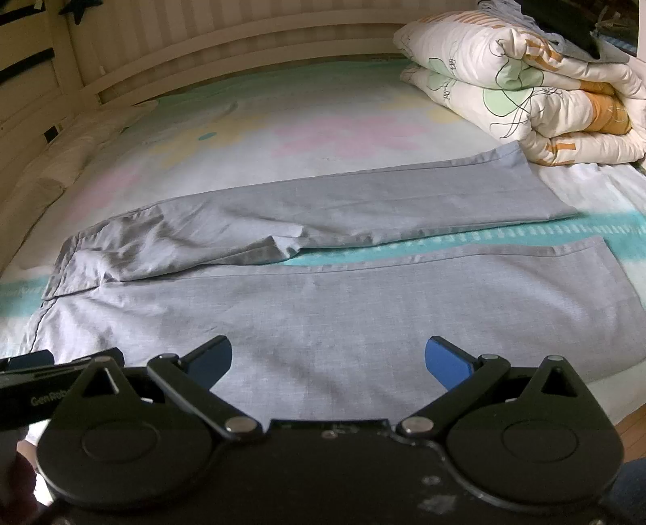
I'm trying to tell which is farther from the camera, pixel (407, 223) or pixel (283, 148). pixel (283, 148)
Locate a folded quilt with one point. (525, 93)
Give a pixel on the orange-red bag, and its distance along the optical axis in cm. not in this picture
